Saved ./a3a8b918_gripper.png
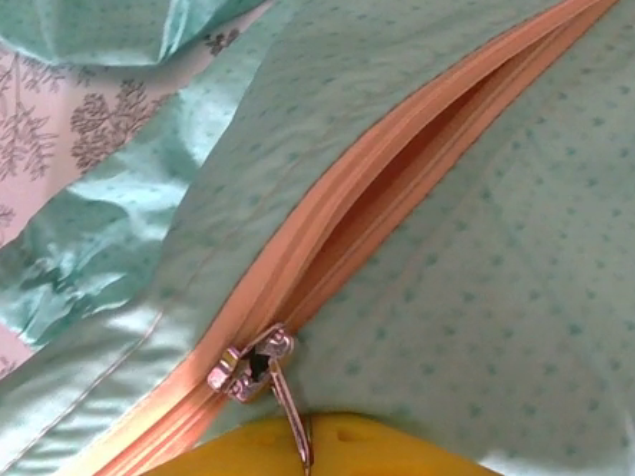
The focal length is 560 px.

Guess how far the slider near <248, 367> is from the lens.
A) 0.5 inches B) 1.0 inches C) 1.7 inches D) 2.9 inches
D)
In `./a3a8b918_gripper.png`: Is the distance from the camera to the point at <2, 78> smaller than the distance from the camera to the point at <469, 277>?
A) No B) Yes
A)
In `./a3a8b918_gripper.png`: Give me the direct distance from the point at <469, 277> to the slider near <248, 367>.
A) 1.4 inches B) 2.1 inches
A)
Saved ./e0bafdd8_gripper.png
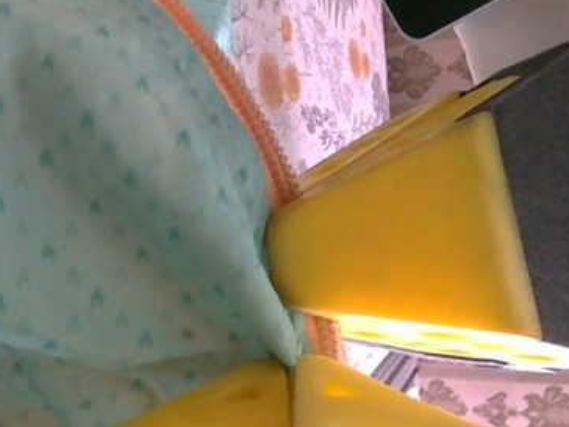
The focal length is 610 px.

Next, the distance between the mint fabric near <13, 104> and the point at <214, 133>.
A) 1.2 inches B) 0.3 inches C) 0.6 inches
A)
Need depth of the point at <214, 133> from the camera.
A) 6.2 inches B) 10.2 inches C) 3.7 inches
C)
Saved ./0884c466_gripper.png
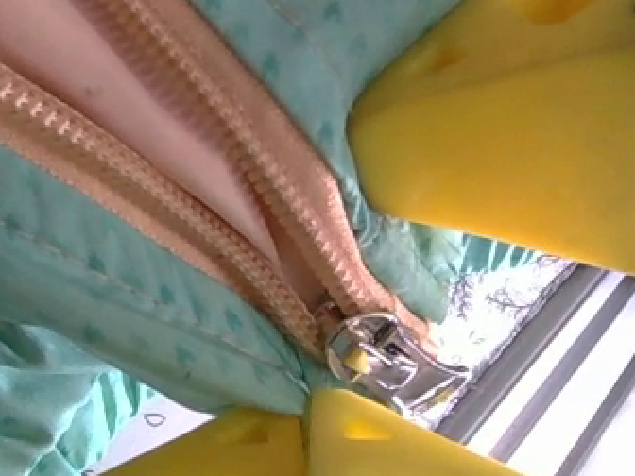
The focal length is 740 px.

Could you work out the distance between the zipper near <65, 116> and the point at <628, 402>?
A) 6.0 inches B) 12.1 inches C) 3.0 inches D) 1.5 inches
B)
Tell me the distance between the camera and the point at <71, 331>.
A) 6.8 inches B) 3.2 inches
B)
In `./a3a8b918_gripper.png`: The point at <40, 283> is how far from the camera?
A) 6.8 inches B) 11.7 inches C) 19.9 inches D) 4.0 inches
A)
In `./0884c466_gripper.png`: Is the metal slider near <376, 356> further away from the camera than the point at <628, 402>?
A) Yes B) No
B)
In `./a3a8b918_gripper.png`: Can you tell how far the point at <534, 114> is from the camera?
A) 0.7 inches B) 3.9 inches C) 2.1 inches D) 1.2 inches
B)
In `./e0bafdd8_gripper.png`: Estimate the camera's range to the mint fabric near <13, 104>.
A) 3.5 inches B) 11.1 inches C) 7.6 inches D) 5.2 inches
A)
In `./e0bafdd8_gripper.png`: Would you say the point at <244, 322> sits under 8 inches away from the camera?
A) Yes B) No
A)
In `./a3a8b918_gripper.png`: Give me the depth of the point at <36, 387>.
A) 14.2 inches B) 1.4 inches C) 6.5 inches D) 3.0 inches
D)
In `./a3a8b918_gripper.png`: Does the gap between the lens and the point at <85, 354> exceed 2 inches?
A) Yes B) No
A)
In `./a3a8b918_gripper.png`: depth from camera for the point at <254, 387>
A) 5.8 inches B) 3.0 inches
B)
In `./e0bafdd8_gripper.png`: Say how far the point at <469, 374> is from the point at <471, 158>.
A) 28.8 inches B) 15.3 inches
A)
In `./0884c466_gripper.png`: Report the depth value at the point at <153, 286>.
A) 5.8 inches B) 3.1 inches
B)
